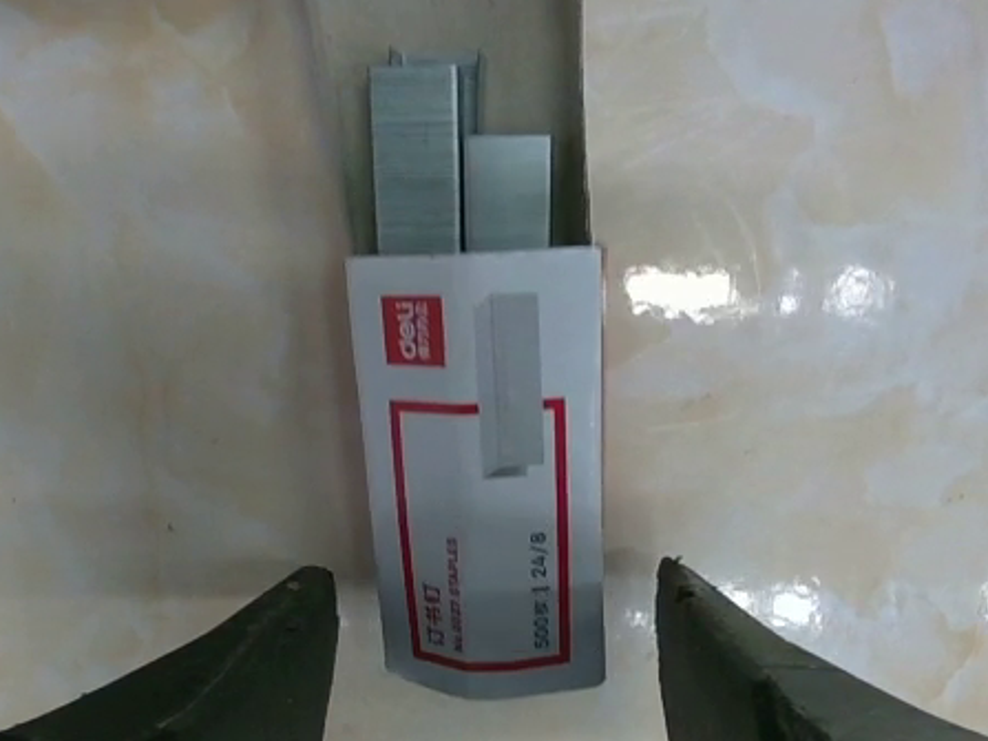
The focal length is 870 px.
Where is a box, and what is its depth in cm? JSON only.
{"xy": [478, 348], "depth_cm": 12.0}
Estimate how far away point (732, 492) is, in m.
0.152
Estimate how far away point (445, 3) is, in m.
0.123
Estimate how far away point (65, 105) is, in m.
0.125
